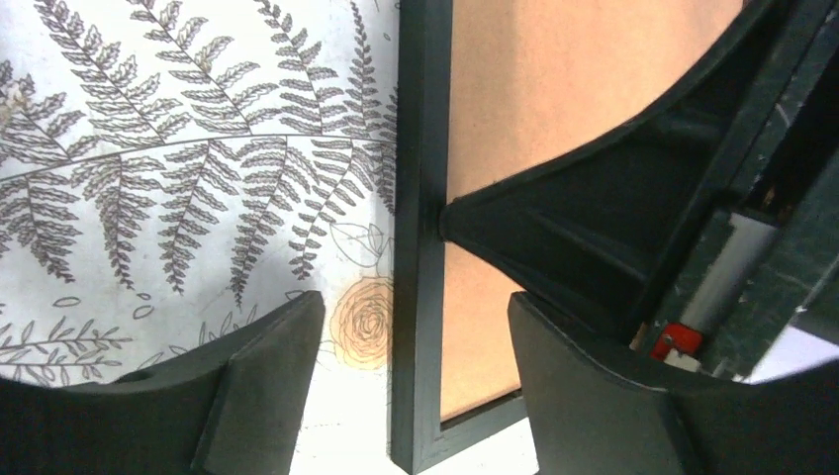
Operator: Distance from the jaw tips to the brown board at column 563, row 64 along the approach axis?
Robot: ~13.4 cm
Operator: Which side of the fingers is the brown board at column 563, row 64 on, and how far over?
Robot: 7.7 cm to the right
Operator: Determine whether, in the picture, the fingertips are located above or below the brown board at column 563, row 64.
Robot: below
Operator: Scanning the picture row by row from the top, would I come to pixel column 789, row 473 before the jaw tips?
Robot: no
